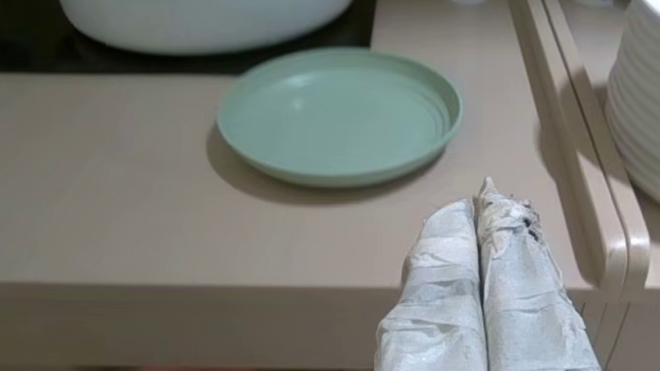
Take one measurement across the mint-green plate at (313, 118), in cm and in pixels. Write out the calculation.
Real size ≈ 19.2 cm
Opposite edges: (218, 118), (460, 118)
Size in pixels = 460 − 218 = 242 px
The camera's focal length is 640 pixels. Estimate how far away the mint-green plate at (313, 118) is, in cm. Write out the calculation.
Distance from the camera = focal length × real size / size in pixels = 640 × 19.2 / 242 = 50.8 cm
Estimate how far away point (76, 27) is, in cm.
63.7
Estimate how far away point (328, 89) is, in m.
0.56
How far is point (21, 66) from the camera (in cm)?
59.8
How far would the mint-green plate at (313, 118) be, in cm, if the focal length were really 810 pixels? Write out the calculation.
Distance from the camera = focal length × real size / size in pixels = 810 × 19.2 / 242 = 64.3 cm
